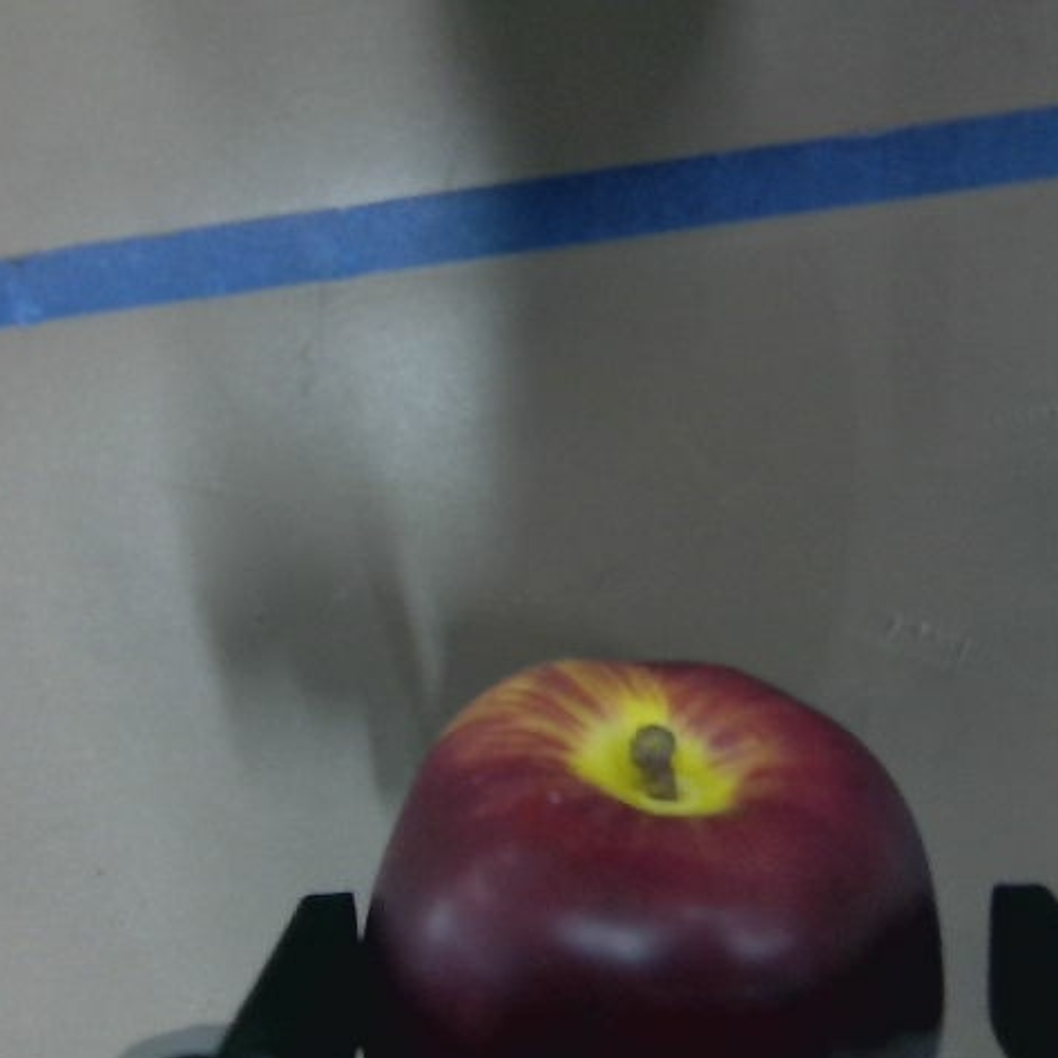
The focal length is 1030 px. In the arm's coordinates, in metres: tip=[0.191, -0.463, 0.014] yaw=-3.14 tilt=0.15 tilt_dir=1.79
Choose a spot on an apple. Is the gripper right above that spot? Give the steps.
Apple: at (650, 869)
Spot straight below the gripper: (655, 829)
Error right in the image ≈ -0.005 m
Error up in the image ≈ 0.023 m (as if seen from straight overhead; perspective puts the point's pixel below the landing spot)
Image right, in the arm's axes = (cos(yaw), sin(yaw)) = (cos(-3.14), sin(-3.14)) = (-1.000, -0.002)
Image up, in the arm's axes = (-sin(yaw), cos(yaw)) = (0.002, -1.000)
Move = error right × image right + error up × image up = -0.005 × (-1.000, -0.002) + 0.023 × (0.002, -1.000) = (0.005, -0.023) m
Goal = tip + move = (0.191, -0.463) + (0.005, -0.023) = (0.196, -0.486) m
Length of the move = √(0.005² + (-0.023)²) = 0.024 m
Lined up (within 0.02 m)? 0.024 ≥ 0.02, so no
